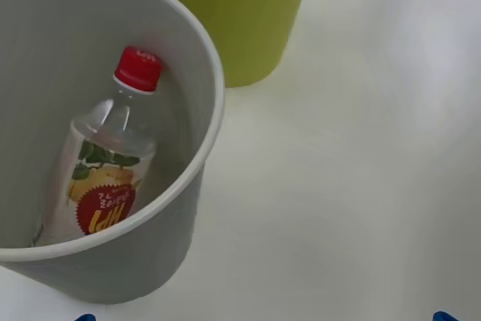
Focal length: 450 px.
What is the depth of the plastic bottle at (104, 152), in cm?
34.5
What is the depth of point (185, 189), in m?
0.248
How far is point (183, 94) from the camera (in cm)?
34.9
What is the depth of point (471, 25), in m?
0.668
